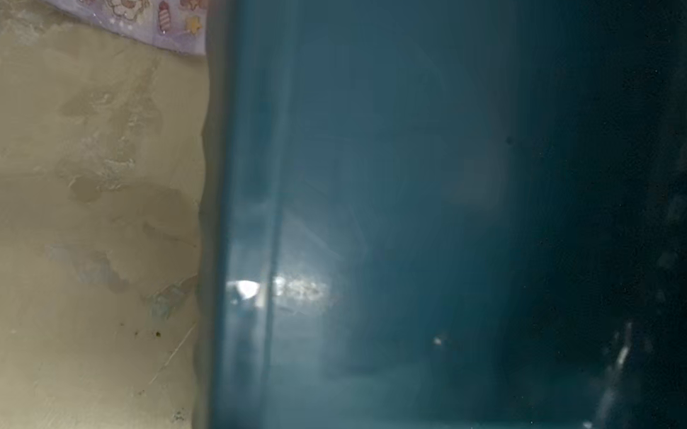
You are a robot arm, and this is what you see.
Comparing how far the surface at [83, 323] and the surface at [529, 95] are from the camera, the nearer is the surface at [529, 95].
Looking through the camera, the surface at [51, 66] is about 19.4 cm away.
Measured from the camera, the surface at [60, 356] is 19.0 cm away.
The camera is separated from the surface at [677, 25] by 16.4 cm.
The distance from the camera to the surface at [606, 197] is 17.1 cm.
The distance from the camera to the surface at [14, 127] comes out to 18.5 cm.
